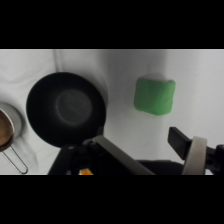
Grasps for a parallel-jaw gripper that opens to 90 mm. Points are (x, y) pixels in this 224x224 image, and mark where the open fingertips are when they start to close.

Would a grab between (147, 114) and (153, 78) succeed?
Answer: Yes

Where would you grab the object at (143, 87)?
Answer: [[149, 114], [159, 78]]

